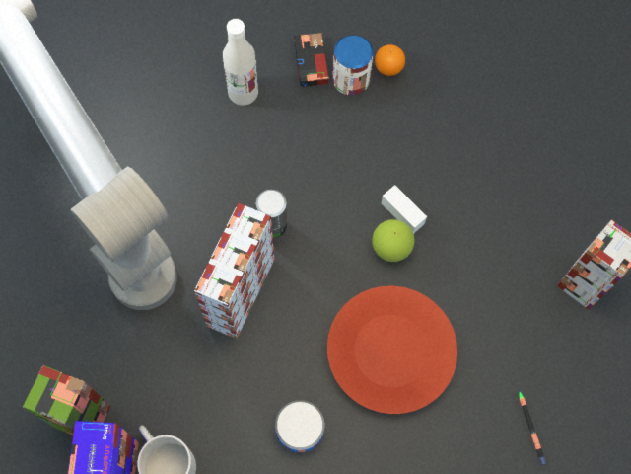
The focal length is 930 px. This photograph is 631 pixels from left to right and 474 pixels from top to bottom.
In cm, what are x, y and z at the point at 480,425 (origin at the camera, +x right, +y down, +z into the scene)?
(28.9, 32.9, 162.2)

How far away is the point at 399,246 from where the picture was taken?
1667 mm

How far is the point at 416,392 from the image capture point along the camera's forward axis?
1629 mm

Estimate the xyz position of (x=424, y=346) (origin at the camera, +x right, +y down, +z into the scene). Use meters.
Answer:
(0.196, 0.196, 1.666)

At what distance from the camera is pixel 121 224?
1264mm

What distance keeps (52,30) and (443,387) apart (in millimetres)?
1057

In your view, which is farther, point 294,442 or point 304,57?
point 304,57

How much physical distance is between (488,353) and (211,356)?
497 mm

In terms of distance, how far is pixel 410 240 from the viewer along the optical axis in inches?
66.06

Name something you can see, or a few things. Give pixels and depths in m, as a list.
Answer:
- bottle (240, 65): 1.702 m

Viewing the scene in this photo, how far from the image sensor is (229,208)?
1759 millimetres

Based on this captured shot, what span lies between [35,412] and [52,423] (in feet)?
0.298

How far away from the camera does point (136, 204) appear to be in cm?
127.0

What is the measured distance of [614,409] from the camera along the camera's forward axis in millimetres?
1635

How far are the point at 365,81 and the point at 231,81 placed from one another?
0.263m

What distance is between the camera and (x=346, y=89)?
1824mm

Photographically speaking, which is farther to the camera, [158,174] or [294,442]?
[158,174]

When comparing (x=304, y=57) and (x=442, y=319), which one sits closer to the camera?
(x=442, y=319)
